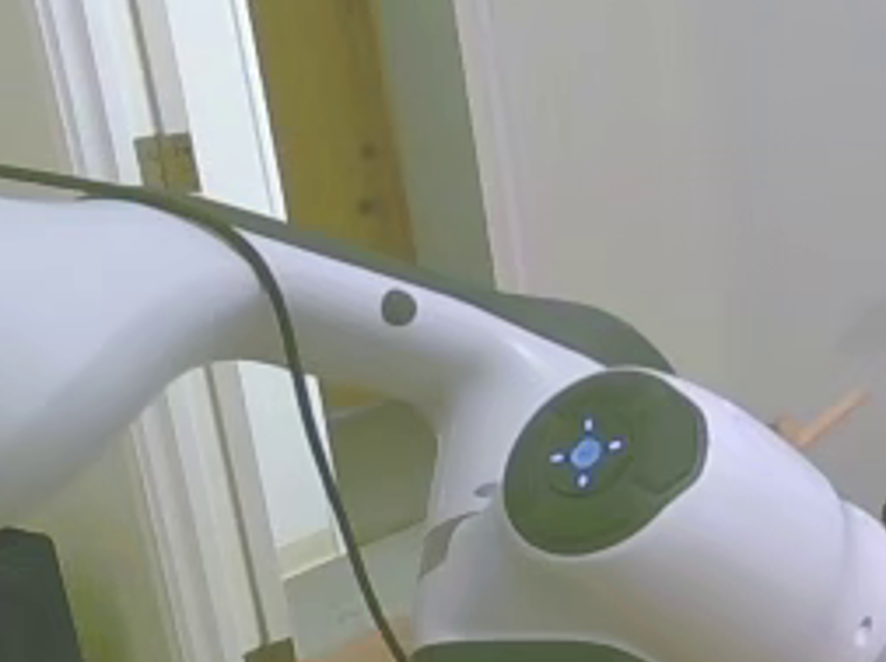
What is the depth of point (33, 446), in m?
0.398
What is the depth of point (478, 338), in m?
0.531
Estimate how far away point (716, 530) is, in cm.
42.3
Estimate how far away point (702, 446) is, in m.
0.423
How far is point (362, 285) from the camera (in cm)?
50.4
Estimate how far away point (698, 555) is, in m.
0.424
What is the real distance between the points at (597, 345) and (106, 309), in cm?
19.7
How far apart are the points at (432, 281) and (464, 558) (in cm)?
11.5
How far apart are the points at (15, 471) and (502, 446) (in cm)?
18.0
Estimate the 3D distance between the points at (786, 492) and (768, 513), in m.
0.012
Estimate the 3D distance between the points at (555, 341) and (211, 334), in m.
0.137
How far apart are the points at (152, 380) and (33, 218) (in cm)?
6.0
